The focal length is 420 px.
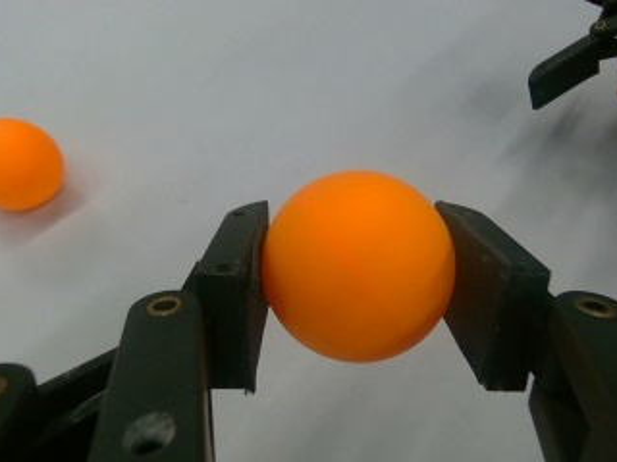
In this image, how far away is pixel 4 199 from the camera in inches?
6.90

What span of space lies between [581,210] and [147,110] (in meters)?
0.256

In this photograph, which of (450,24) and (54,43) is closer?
(54,43)

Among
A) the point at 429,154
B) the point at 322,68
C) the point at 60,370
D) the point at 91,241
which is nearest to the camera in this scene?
the point at 60,370

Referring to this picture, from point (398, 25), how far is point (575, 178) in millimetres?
171

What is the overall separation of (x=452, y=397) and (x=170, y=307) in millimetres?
141

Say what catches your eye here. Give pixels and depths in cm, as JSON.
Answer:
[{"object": "ball", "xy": [357, 264], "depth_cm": 7.2}]

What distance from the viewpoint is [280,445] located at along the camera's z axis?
0.154 m

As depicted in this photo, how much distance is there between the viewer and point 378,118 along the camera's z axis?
26.1 cm

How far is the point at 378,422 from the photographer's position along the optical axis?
0.534 feet

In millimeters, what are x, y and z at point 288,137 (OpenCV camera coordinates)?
(-12, -54, 242)

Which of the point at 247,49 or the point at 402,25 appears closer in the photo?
the point at 247,49

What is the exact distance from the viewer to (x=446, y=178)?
0.788ft

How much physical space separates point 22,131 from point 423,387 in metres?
0.200

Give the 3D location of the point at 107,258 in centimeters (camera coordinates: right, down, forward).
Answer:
(-9.0, 1.3, 18.7)

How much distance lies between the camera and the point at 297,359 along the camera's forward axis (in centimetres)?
17.3

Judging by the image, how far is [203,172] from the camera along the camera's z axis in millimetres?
221

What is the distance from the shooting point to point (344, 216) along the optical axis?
77 mm
